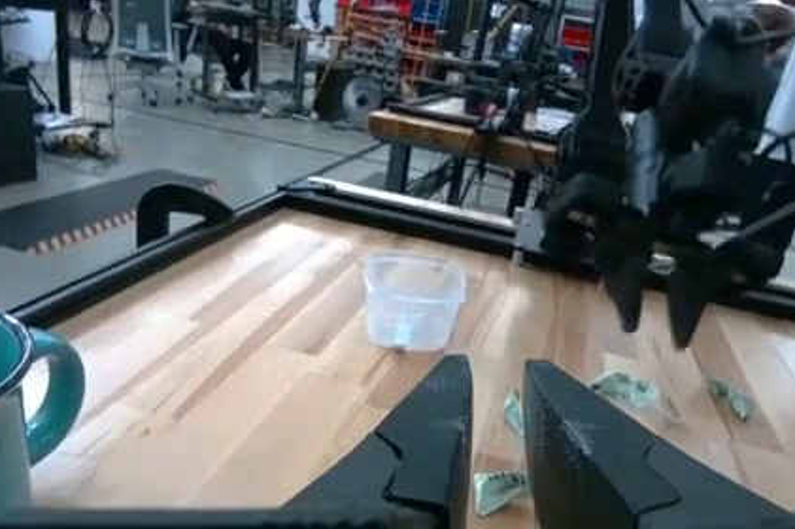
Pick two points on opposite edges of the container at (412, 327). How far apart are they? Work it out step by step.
Actual span ≈ 7.8 cm
Opposite edges: (367, 301), (463, 301)
Span in pixels = 463 − 367 = 96 px
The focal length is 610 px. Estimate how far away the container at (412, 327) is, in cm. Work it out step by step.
Depth = focal length × actual span / span in pixels = 610 × 7.8 / 96 = 49.6 cm
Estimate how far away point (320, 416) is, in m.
0.402
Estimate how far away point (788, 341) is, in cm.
65.6
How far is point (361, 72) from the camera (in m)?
4.717
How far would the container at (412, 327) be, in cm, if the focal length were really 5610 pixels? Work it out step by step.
Depth = focal length × actual span / span in pixels = 5610 × 7.8 / 96 = 455.8 cm
